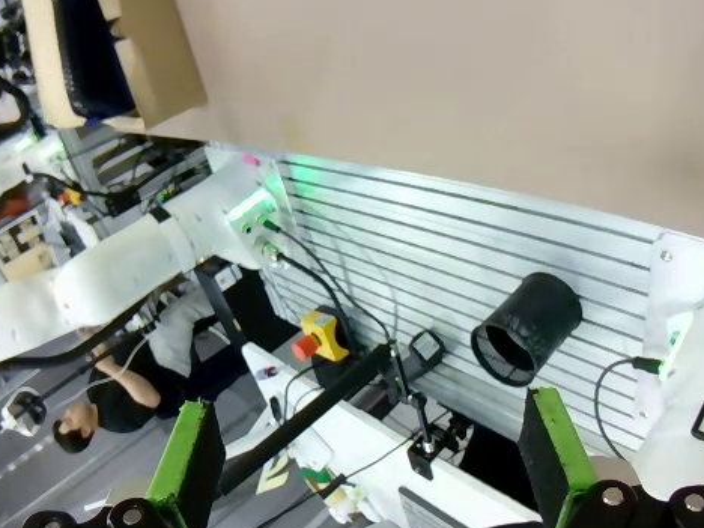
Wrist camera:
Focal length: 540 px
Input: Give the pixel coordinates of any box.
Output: (x=136, y=35)
